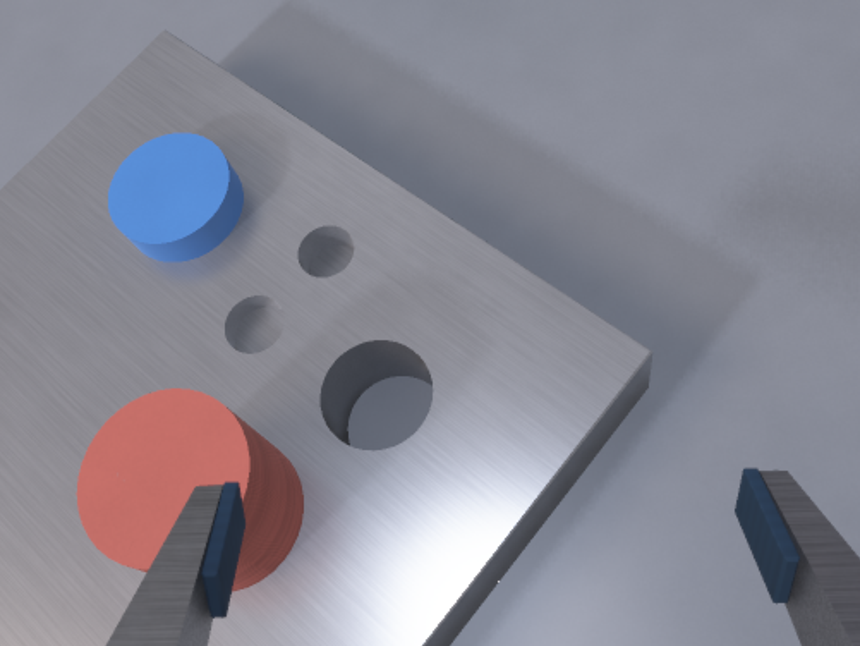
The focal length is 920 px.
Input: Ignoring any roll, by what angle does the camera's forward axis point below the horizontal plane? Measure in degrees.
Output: 65
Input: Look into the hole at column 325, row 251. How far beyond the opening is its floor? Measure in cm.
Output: 1
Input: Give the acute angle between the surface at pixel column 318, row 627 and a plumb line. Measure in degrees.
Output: 90
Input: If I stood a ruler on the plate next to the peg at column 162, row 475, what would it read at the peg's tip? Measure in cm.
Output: 4
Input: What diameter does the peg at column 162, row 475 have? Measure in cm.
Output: 4
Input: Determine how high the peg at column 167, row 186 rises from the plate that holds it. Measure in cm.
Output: 1
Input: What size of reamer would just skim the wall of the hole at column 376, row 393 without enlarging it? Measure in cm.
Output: 3
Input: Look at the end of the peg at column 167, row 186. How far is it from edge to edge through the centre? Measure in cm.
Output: 3
